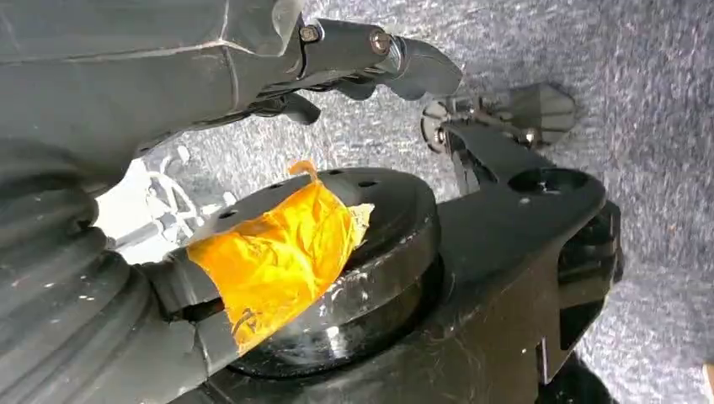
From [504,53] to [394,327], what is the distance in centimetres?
44.8

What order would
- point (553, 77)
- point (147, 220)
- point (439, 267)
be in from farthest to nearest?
point (147, 220) > point (553, 77) > point (439, 267)

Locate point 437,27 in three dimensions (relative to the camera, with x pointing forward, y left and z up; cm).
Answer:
(48.1, -10.8, 23.4)

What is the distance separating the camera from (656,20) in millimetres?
379

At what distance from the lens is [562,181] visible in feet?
0.712

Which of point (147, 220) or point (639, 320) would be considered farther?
point (147, 220)

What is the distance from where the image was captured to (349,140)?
63.0cm

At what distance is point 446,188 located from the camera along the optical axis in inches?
23.28

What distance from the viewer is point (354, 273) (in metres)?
0.100

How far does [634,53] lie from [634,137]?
0.097m

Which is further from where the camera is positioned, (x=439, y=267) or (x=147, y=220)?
(x=147, y=220)

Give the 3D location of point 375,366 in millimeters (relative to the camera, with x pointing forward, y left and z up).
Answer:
(111, -6, -50)

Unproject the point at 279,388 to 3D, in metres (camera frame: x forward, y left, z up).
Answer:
(0.111, 0.023, -0.056)

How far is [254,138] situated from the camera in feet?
2.399

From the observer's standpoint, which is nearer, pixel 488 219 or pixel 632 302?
pixel 488 219

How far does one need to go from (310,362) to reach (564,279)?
5.15 inches

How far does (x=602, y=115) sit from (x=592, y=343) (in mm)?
386

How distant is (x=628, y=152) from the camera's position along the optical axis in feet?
1.453

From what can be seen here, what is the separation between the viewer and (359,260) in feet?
0.336

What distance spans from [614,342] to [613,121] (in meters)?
0.366

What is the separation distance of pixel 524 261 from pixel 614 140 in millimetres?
403

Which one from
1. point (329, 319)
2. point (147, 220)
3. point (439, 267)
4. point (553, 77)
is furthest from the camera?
point (147, 220)

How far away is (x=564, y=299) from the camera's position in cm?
17.2
